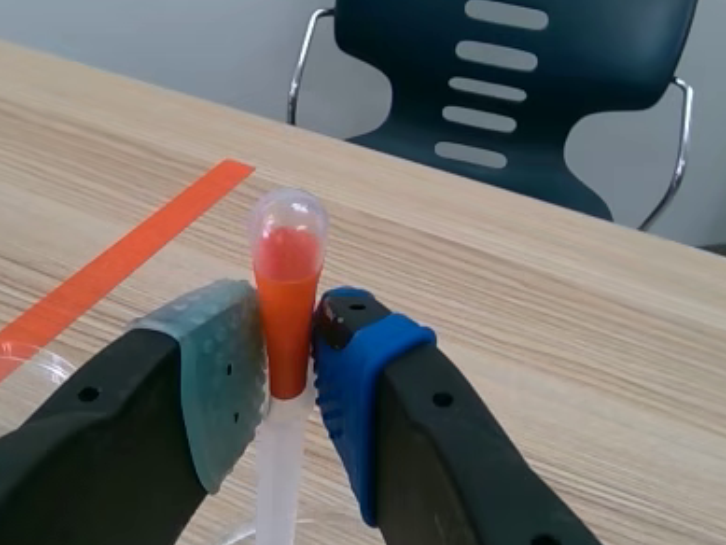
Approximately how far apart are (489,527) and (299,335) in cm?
5.7

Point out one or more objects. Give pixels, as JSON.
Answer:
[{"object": "pipette", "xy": [275, 489]}]

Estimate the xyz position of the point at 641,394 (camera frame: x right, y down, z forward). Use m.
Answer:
(0.119, 0.052, 0.311)

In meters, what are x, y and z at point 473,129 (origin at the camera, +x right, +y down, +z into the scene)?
(0.160, -0.207, 1.072)

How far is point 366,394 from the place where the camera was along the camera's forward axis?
97mm

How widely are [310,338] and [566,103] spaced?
0.96 m

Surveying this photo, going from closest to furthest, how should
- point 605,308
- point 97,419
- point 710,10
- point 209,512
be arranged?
point 97,419 → point 209,512 → point 605,308 → point 710,10

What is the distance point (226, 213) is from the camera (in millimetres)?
376

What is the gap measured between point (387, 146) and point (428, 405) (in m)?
1.00

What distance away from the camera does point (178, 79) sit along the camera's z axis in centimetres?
107.0

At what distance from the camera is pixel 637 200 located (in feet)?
4.53

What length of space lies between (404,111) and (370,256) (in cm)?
74.3

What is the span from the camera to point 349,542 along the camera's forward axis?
232 mm

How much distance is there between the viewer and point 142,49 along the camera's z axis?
1.03 meters

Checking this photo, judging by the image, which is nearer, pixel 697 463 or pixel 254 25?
pixel 697 463

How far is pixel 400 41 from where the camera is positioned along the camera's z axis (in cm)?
98.4

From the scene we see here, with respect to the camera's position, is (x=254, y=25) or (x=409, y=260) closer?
(x=409, y=260)

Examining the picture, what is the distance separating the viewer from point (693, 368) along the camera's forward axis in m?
0.33
